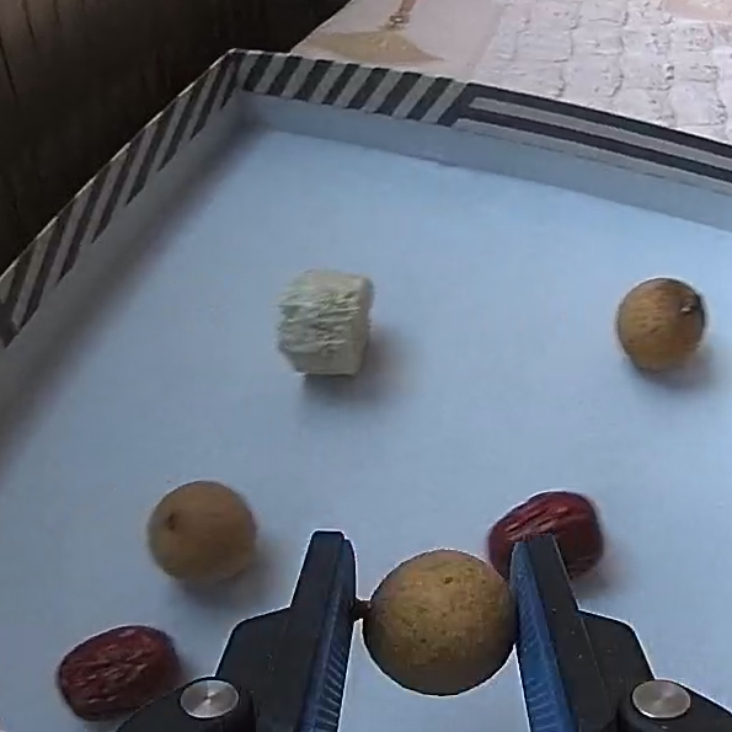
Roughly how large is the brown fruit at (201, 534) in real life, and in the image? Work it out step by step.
True size ≈ 2.2 cm
Edges: (201, 481), (201, 582)
Size in the image = 582 - 481 = 101 px
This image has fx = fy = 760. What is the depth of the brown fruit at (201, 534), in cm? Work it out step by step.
Distance from the camera = focal length × true size / size in the image = 760 × 2.2 / 101 = 16.6 cm
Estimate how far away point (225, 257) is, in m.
0.24
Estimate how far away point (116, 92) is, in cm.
39.7
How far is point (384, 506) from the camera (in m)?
0.19
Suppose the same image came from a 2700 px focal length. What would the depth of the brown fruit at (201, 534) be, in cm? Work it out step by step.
Distance from the camera = focal length × true size / size in the image = 2700 × 2.2 / 101 = 58.8 cm
